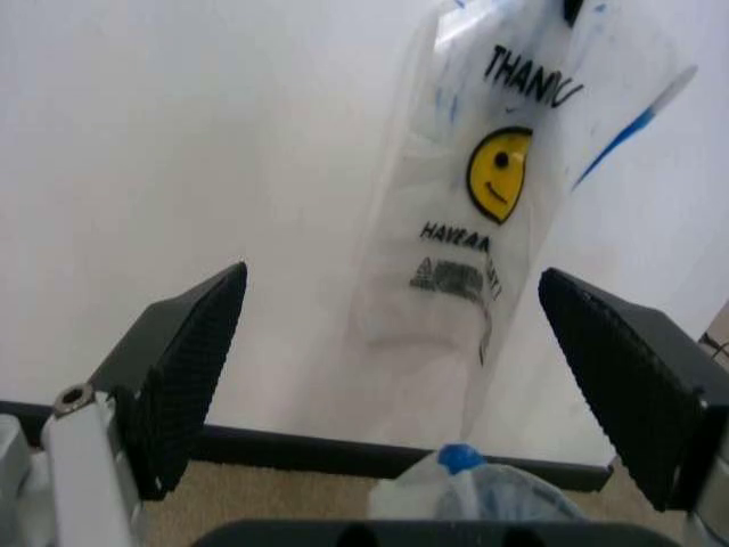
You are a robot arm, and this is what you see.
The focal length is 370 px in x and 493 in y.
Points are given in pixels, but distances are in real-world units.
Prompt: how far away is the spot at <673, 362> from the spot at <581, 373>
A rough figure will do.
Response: 28 millimetres

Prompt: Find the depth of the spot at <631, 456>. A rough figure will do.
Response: 87 millimetres

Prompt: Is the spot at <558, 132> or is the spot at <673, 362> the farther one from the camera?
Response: the spot at <558, 132>

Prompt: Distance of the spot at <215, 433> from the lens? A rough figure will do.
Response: 510 millimetres

